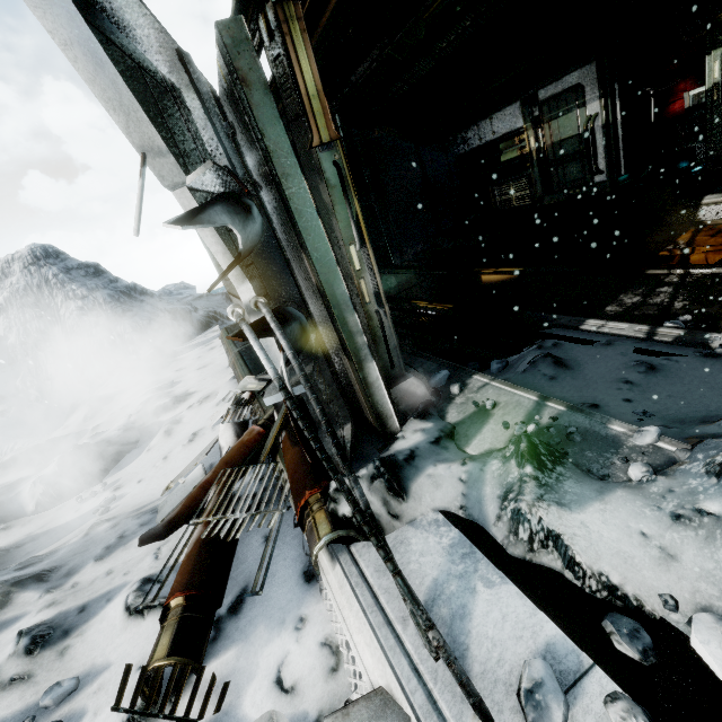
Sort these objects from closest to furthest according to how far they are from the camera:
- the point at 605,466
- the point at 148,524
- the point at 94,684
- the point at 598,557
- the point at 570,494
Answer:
the point at 598,557, the point at 570,494, the point at 605,466, the point at 94,684, the point at 148,524

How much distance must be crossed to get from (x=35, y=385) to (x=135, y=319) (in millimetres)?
3365

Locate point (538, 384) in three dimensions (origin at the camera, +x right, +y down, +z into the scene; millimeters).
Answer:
(1649, 215, 3350)

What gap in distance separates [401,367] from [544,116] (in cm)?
949

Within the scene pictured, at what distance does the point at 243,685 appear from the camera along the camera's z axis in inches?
72.6

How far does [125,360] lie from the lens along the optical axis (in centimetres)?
1138

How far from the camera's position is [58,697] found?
6.50ft

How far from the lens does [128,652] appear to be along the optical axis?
7.08ft

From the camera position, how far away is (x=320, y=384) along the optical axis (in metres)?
2.71

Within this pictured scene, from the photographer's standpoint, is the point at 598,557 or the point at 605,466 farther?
the point at 605,466

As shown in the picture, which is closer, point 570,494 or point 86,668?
point 570,494

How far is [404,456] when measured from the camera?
7.68 ft

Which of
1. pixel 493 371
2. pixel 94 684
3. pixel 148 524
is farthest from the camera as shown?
pixel 493 371

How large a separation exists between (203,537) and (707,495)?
107 inches

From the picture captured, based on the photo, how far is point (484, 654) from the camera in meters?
1.38

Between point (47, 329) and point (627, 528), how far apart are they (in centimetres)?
1540

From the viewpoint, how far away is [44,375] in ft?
36.8

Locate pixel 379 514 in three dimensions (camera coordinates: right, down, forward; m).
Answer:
(0.11, 0.88, 2.07)

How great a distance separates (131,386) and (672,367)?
10142 mm

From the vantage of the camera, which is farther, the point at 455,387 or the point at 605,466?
the point at 455,387

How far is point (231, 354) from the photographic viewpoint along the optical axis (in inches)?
295

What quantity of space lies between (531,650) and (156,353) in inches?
420

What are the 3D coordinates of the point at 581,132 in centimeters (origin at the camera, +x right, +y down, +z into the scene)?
(507, -525, 830)
